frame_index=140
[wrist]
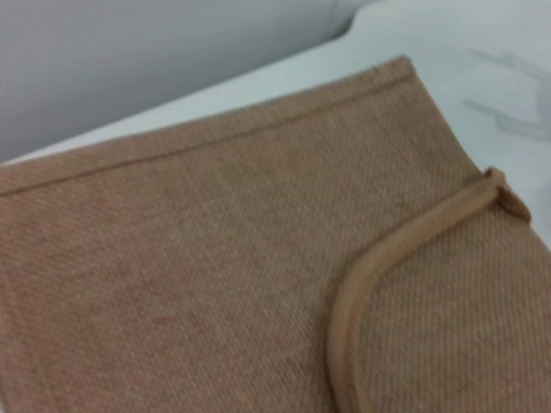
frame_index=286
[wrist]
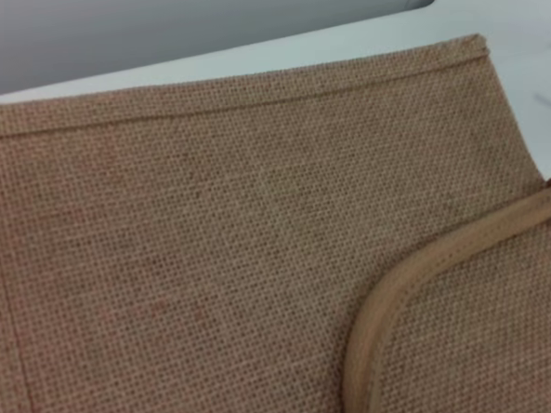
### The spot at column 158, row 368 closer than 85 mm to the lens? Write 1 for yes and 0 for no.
0

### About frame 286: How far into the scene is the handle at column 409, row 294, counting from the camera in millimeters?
189

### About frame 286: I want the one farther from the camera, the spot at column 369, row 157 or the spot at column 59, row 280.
spot at column 369, row 157

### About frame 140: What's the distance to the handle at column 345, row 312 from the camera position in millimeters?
201

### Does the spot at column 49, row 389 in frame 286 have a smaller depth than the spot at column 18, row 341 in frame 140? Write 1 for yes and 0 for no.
1

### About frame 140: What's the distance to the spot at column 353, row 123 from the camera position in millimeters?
263

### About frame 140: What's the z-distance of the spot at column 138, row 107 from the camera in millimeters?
342

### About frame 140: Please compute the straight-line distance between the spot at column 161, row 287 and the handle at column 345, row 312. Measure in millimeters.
66

